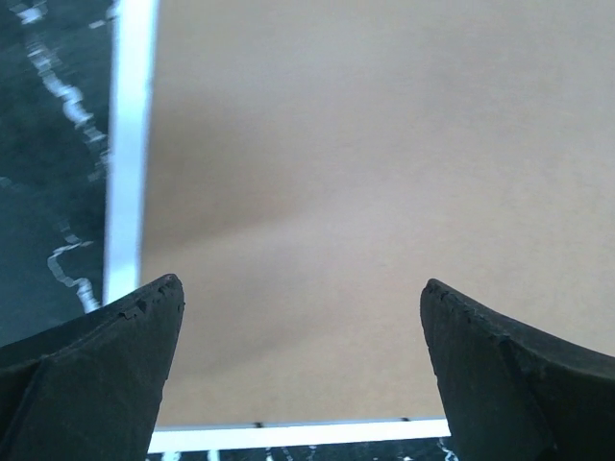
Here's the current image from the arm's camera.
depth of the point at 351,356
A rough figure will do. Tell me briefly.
In this image, the depth of the point at 351,356 is roughly 27cm.

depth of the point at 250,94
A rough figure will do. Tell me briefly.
In this image, the depth of the point at 250,94 is roughly 22cm.

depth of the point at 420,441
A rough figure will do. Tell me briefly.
In this image, the depth of the point at 420,441 is roughly 30cm.

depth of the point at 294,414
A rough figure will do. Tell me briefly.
In this image, the depth of the point at 294,414 is roughly 27cm.

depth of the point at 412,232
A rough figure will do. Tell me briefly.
In this image, the depth of the point at 412,232 is roughly 26cm.

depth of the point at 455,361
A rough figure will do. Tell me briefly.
In this image, the depth of the point at 455,361 is roughly 11cm.

